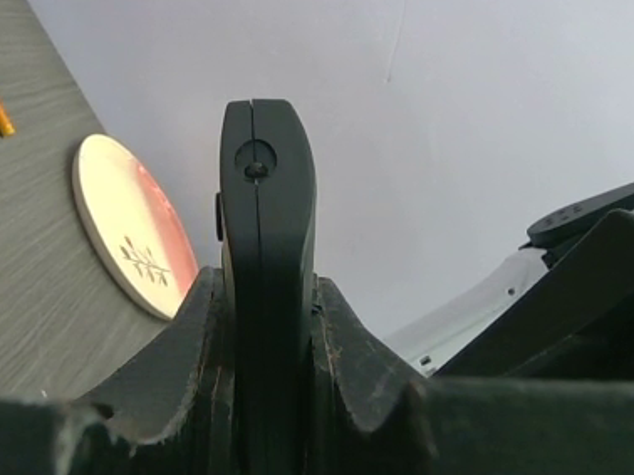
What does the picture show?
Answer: A long black object stands between dark gripper fingers, with a cream and pinkish plate with a leafy sprig design on a wood-look surface beside a pale wall.
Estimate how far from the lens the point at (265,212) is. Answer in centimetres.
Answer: 9.4
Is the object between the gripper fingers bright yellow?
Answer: No, the object between the gripper fingers is black.
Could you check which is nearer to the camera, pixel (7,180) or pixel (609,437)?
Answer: pixel (609,437)
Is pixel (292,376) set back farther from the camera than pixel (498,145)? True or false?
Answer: false
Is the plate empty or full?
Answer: The plate is empty, with just a printed design on it.
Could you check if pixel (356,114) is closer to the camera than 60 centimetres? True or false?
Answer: false
